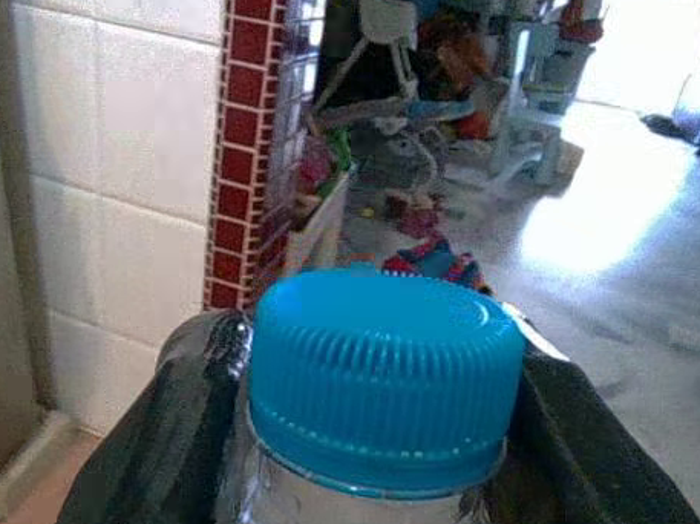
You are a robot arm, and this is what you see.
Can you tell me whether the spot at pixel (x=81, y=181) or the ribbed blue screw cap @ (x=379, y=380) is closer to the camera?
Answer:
the ribbed blue screw cap @ (x=379, y=380)
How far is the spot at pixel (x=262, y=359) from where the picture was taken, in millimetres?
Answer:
approximately 67 mm
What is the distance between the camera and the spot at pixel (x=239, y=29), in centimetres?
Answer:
approximately 68.0 cm
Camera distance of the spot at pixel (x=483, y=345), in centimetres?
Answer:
approximately 6.4 cm
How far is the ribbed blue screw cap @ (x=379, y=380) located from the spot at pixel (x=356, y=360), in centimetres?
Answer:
approximately 0.3 cm
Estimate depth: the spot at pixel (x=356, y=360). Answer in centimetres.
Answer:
approximately 6.1 cm
